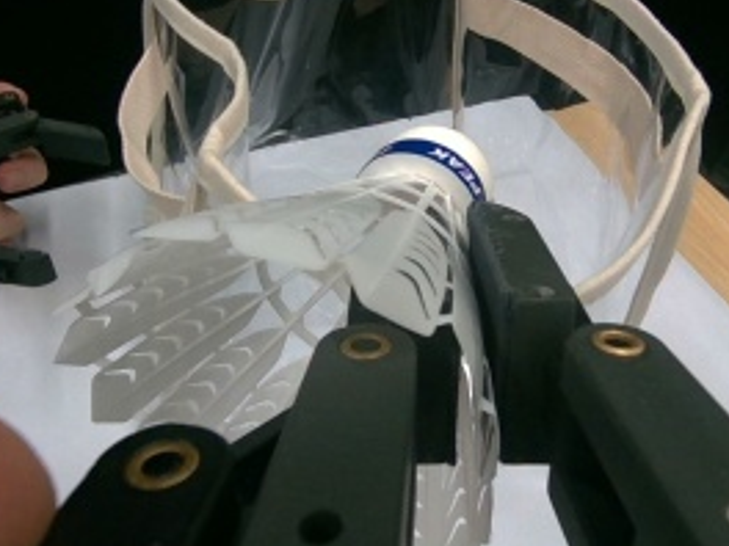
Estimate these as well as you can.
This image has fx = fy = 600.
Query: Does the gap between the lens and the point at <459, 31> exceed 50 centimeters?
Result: no
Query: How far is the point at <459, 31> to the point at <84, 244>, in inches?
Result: 11.7 inches
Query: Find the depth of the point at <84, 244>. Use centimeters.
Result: 44.3 centimeters
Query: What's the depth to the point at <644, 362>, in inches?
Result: 2.7 inches
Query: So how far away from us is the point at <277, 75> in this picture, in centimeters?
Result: 36.8 centimeters
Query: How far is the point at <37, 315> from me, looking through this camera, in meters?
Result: 0.402 meters
